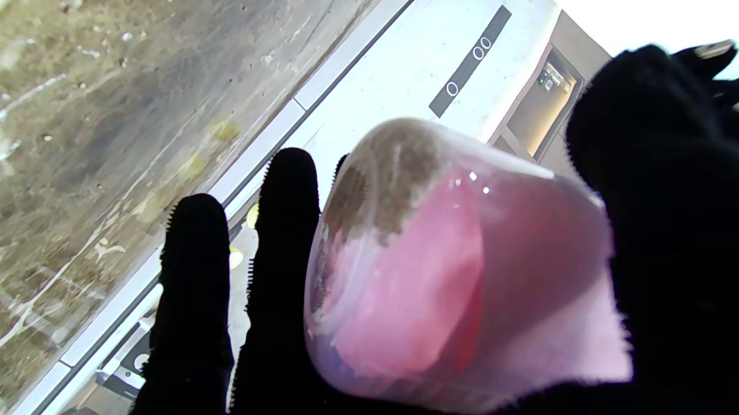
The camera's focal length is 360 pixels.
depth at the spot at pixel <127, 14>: 13.0 centimetres
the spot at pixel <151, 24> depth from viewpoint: 14.7 centimetres
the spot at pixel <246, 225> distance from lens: 54.7 centimetres
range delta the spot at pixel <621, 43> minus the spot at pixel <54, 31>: 89.1 centimetres
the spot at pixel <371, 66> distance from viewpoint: 67.9 centimetres
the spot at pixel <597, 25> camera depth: 99.2 centimetres
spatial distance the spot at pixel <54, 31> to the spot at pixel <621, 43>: 126.5 centimetres
